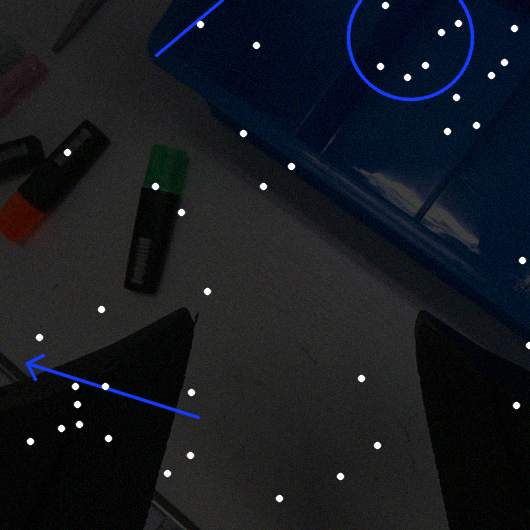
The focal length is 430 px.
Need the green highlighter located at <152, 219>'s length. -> 10.5 cm
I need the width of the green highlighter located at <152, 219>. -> 2.6 cm
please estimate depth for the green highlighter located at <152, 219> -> 30.1 cm
